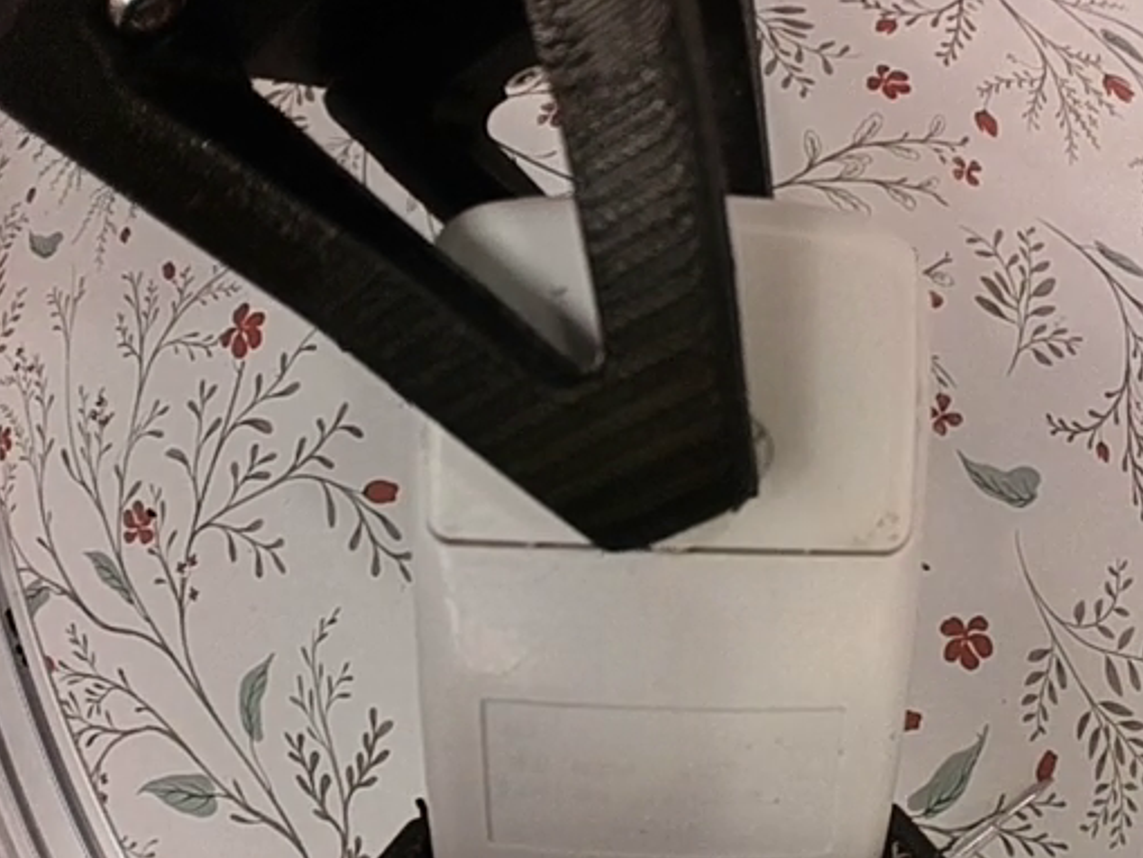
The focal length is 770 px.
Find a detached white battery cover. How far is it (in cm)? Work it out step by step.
Position in the image: (663, 726)
Edge pixels: (419, 592), (912, 613)
Size in pixels = √((912 - 419)² + (613 - 592)²) = 493 px
True size ≈ 5.0 cm
Depth = focal length · true size / size in pixels = 770 · 5.0 / 493 = 7.8 cm
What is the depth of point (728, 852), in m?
0.075
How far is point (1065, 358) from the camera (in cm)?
22.3
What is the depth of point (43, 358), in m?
0.245
